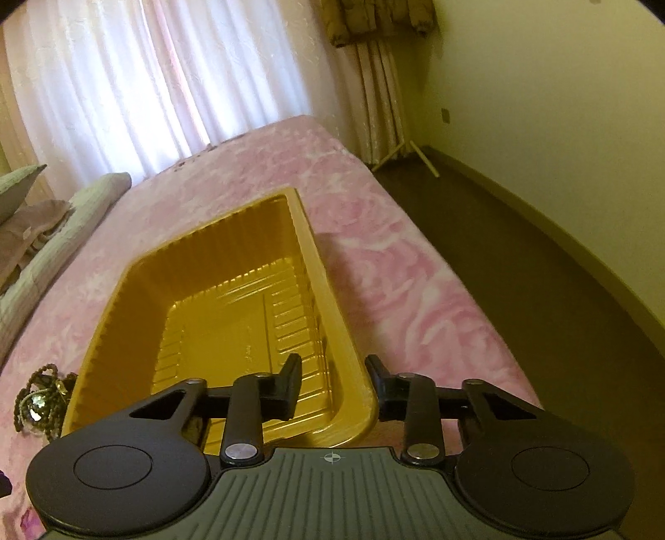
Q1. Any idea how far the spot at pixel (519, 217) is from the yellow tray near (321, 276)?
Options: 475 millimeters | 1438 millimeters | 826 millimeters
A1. 1438 millimeters

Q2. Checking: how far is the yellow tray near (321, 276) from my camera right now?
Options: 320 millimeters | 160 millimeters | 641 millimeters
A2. 160 millimeters

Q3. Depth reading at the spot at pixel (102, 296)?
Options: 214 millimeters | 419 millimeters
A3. 419 millimeters

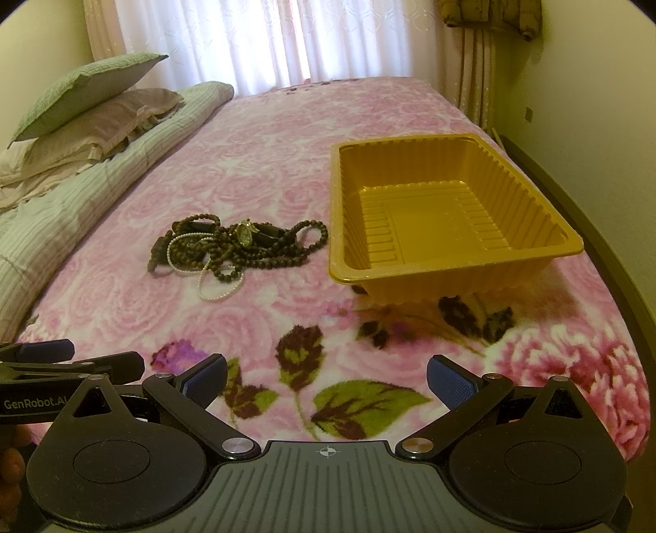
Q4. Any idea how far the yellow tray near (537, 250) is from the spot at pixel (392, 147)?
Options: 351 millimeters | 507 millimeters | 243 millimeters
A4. 243 millimeters

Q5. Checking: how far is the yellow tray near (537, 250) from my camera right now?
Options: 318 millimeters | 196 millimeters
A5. 196 millimeters

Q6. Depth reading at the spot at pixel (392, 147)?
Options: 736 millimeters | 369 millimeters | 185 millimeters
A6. 369 millimeters

